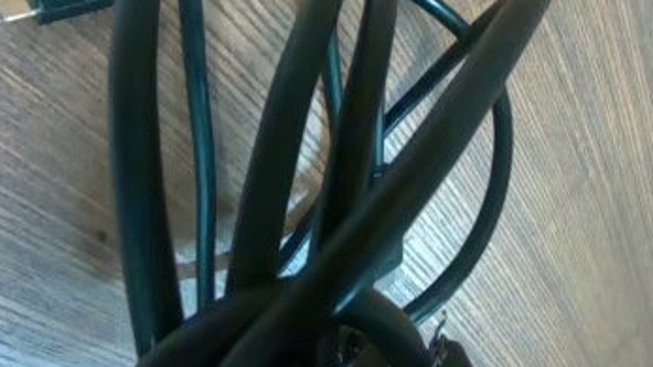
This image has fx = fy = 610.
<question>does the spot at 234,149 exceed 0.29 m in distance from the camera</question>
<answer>No</answer>
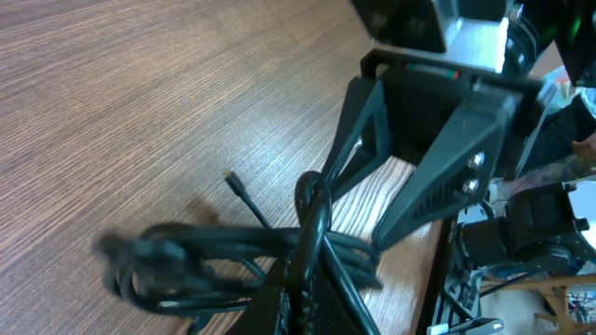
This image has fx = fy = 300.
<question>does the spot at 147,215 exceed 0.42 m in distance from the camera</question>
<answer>No</answer>
